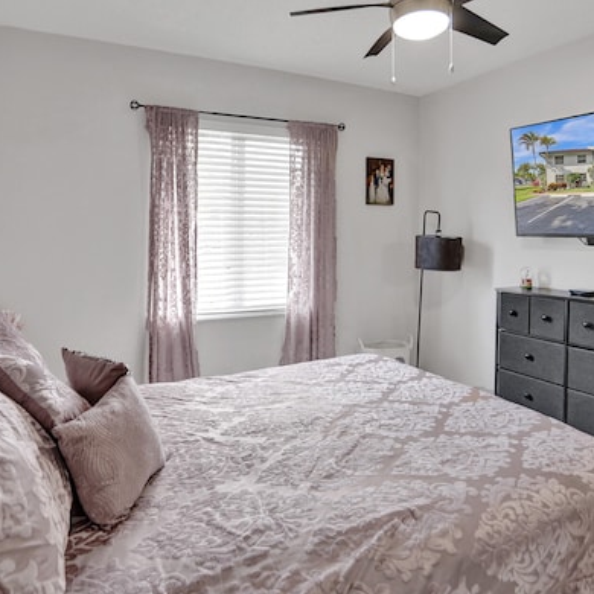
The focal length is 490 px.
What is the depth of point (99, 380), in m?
1.727
